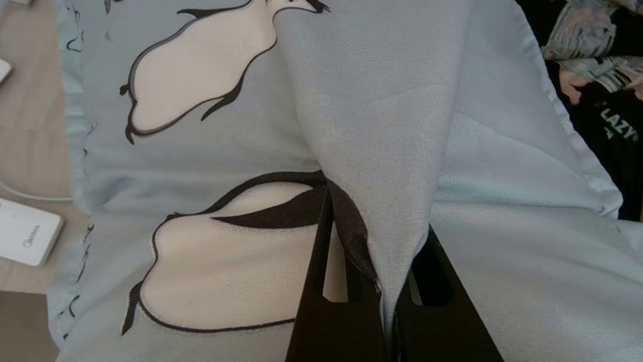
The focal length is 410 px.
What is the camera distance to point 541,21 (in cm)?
44.3

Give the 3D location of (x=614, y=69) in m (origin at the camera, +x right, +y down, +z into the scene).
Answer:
(0.322, -0.122, 0.436)

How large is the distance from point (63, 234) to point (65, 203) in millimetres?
31

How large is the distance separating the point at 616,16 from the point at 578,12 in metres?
0.042

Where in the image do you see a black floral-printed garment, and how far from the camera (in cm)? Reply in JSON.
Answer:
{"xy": [613, 96], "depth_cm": 43.7}

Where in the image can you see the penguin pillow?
(219,160)

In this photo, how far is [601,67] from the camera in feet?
1.454

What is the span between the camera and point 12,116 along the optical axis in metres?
0.435

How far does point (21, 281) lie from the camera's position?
0.395 meters

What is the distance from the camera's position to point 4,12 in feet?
1.531

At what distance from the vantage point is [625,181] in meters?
0.434

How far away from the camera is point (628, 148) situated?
43.0 cm

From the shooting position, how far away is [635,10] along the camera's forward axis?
43.0 centimetres

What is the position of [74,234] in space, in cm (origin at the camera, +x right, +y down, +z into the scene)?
(-24.0, 5.2, 40.4)
